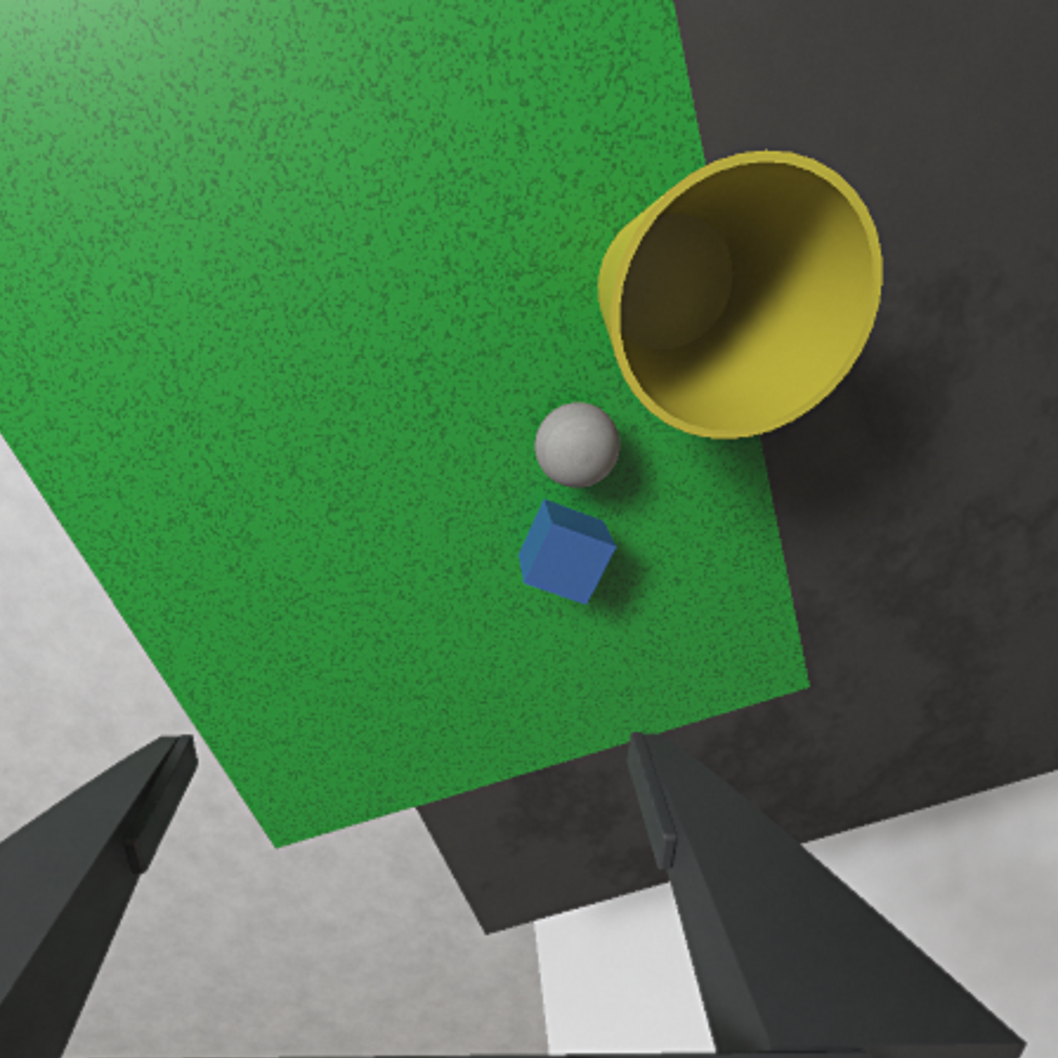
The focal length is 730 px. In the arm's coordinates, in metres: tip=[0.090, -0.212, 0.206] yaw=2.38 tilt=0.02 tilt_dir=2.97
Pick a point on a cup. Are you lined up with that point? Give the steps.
Cup: pixel (742, 294)
Spot straight below the gripper: (438, 419)
Error right in the image ≈ 0.136 m
Error up in the image ≈ 0.060 m
Image right, in the arm's axes = (cos(yaw), sin(yaw)) = (cos(2.38), sin(2.38)) = (-0.724, 0.690)
Image up, in the arm's axes = (-sin(yaw), cos(yaw)) = (-0.690, -0.724)
Move = error right * image right + error up * image up = 0.136 * (-0.724, 0.690) + 0.060 * (-0.690, -0.724) = (-0.140, 0.050) m
Goal = tip + move = (0.090, -0.212) + (-0.140, 0.050) = (-0.050, -0.162) m
Length of the move = sqrt((-0.140)^2 + 0.050^2) = 0.149 m
Lined up (within 0.02 m)? 0.149 >= 0.02, so no
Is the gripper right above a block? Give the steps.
Block: pixel (565, 551)
Spot straight below the gripper: (438, 419)
Error right in the image ≈ 0.062 m
Error up in the image ≈ -0.056 m
Image right, in the arm's axes = (cos(yaw), sin(yaw)) = (cos(2.38), sin(2.38)) = (-0.724, 0.690)
Image up, in the arm's axes = (-sin(yaw), cos(yaw)) = (-0.690, -0.724)
Move = error right * image right + error up * image up = 0.062 * (-0.724, 0.690) + (-0.056) * (-0.690, -0.724) = (-0.006, 0.083) m
Goal = tip + move = (0.090, -0.212) + (-0.006, 0.083) = (0.084, -0.129) m
Length of the move = sqrt((-0.006)^2 + 0.083^2) = 0.083 m
Lined up (within 0.02 m)? 0.083 >= 0.02, so no
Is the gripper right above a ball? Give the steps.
Ball: pixel (577, 445)
Spot straight below the gripper: (438, 419)
Error right in the image ≈ 0.063 m
Error up in the image ≈ -0.002 m
Image right, in the arm's axes = (cos(yaw), sin(yaw)) = (cos(2.38), sin(2.38)) = (-0.724, 0.690)
Image up, in the arm's axes = (-sin(yaw), cos(yaw)) = (-0.690, -0.724)
Move = error right * image right + error up * image up = 0.063 * (-0.724, 0.690) + (-0.002) * (-0.690, -0.724) = (-0.044, 0.045) m
Goal = tip + move = (0.090, -0.212) + (-0.044, 0.045) = (0.046, -0.167) m
Length of the move = sqrt((-0.044)^2 + 0.045^2) = 0.063 m
Lined up (within 0.02 m)? 0.063 >= 0.02, so no
